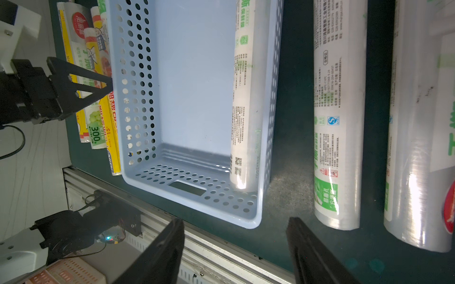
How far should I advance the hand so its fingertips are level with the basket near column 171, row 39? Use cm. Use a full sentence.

The fingertips would draw even with the basket near column 171, row 39 after a forward move of 27.3 cm.

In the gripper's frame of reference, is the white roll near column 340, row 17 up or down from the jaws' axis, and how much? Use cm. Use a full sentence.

The TCP, moving up or down in the end effector's frame to center on the white roll near column 340, row 17, needs to go 11.7 cm up.

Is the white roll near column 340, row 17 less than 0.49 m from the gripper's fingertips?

Yes

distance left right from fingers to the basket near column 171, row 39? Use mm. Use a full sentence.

Compared with the fingertips, the basket near column 171, row 39 sits off to the side by 117 mm to the left.

